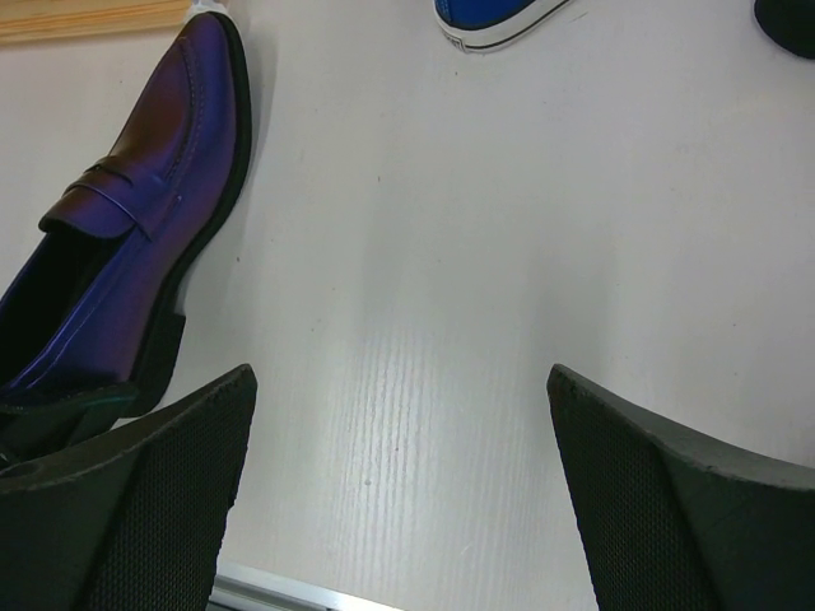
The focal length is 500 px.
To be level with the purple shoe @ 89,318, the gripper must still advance 10cm.
